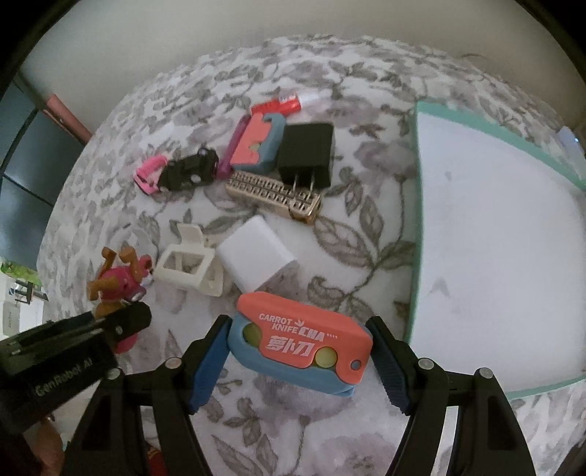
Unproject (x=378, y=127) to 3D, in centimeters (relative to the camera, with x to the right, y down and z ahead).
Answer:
(8.0, -12.8, 18.4)

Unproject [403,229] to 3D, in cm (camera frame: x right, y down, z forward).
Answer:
(7.9, -2.1, 15.3)

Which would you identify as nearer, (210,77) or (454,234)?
(454,234)

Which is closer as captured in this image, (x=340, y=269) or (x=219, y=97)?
(x=340, y=269)

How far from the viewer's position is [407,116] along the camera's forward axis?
0.596ft

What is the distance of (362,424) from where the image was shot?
0.119 metres

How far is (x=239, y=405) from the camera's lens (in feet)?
0.458

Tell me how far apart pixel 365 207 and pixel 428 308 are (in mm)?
88

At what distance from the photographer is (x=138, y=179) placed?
215 millimetres

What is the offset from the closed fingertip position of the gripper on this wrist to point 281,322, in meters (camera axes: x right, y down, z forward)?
(-0.008, -0.006, -0.025)

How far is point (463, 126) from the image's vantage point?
0.482ft

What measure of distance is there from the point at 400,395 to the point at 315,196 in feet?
0.448

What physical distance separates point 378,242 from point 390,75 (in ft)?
0.799

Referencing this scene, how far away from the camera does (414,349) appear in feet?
0.419

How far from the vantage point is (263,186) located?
17.2 cm

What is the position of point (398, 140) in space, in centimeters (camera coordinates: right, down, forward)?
(9.6, -11.0, 17.5)

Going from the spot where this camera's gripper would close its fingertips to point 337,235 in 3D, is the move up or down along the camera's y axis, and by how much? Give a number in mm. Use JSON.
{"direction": "up", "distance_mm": 53}

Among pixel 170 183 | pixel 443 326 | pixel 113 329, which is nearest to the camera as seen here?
pixel 113 329

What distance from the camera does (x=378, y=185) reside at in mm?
167

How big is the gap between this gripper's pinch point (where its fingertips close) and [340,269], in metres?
0.048

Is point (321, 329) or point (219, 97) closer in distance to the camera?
point (321, 329)

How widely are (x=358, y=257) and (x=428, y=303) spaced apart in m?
0.061

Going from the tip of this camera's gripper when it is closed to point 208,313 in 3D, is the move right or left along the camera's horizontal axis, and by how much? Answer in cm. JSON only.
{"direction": "left", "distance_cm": 7.1}

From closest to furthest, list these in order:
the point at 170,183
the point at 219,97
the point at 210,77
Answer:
the point at 170,183 → the point at 219,97 → the point at 210,77

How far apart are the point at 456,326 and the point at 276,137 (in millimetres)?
213

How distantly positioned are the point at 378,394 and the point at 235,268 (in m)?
0.128

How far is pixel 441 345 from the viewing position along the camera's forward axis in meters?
0.123
